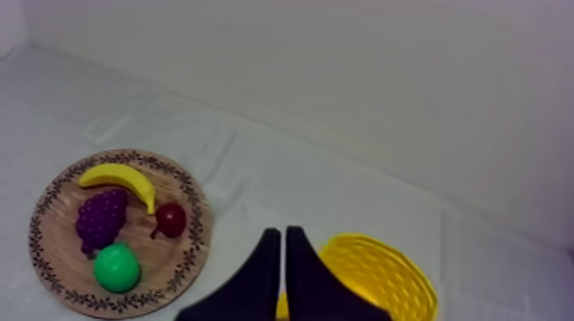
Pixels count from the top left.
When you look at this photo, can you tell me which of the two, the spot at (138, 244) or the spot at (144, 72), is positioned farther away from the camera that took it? That's the spot at (144, 72).
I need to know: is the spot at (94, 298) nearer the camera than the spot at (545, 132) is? yes
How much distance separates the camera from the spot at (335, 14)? Around 49.7 cm.
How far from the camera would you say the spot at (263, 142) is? 63.5 cm from the camera.
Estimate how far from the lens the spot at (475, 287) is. I'd say 50.8 cm.
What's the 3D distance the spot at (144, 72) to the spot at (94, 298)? Roughly 49.1 cm.
